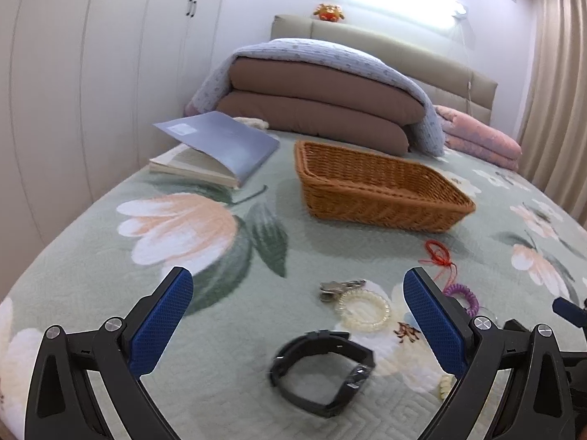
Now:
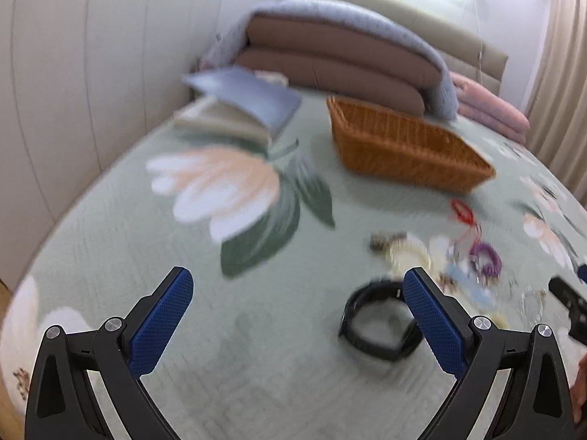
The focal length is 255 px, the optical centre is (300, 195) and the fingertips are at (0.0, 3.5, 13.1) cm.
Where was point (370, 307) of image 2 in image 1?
[306, 361]
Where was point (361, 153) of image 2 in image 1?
[323, 198]
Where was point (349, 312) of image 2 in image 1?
[277, 366]
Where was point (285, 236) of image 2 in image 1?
[232, 284]
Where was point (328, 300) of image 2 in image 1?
[265, 350]
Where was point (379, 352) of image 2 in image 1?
[310, 407]
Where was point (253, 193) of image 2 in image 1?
[209, 239]
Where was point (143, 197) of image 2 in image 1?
[107, 239]
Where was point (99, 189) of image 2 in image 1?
[70, 229]
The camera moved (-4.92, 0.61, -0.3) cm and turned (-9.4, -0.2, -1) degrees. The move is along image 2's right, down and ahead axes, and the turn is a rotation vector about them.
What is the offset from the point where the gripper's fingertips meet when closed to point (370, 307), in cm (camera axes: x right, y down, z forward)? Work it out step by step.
Match in image 1: (306, 361)
Lens distortion: too large to triangulate
Depth ≈ 18.5 cm
Right of the camera ≈ 5.6 cm
Down from the camera ≈ 9.0 cm
Offset = (right, down, depth) − fingertips = (5.6, 9.0, 18.5) − (0.0, 3.5, 13.1) = (5.6, 5.5, 5.4) cm
Between the fingers? no
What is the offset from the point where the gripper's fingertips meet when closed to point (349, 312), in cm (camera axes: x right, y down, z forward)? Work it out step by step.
Match in image 1: (277, 366)
Lens distortion: too large to triangulate
Depth ≈ 15.6 cm
Right of the camera ≈ 3.3 cm
Down from the camera ≈ 7.9 cm
Offset = (right, down, depth) − fingertips = (3.3, 7.9, 15.6) − (0.0, 3.5, 13.1) = (3.3, 4.4, 2.5) cm
Between the fingers? no
